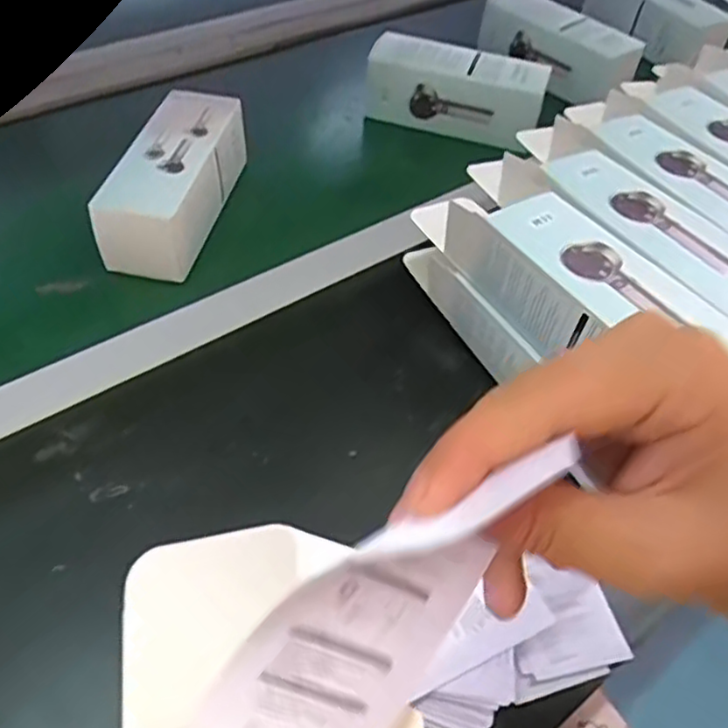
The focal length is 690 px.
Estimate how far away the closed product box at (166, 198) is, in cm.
53.8
